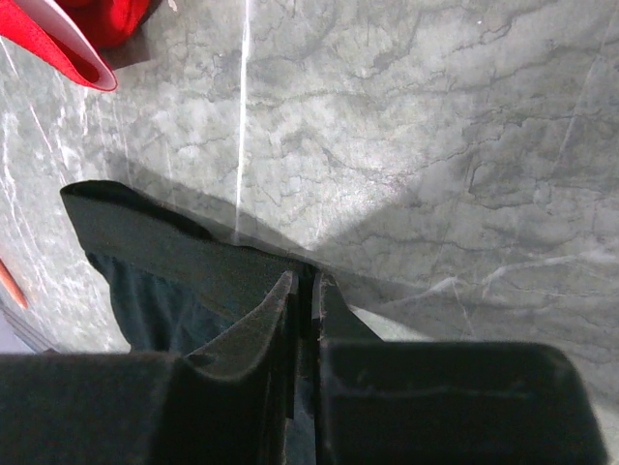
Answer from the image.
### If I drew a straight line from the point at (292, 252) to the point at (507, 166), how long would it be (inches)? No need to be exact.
That's roughly 3in.

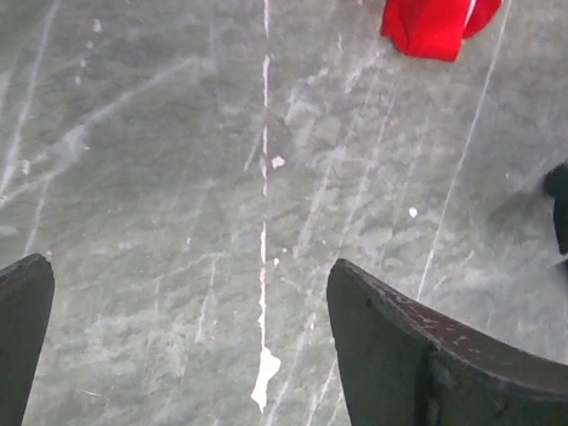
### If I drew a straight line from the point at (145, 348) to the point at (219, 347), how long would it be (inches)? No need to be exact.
That's roughly 2in.

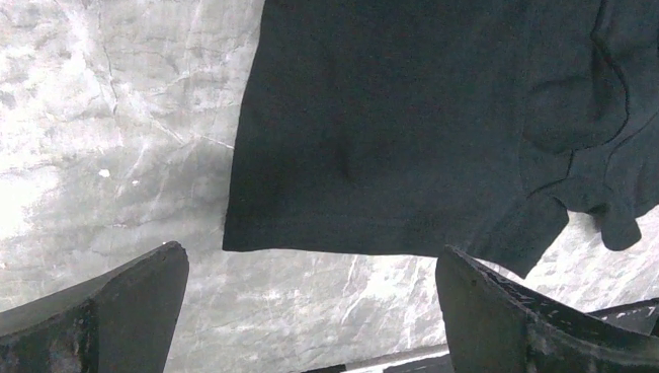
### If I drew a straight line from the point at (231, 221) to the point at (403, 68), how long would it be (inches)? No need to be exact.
That's roughly 4in.

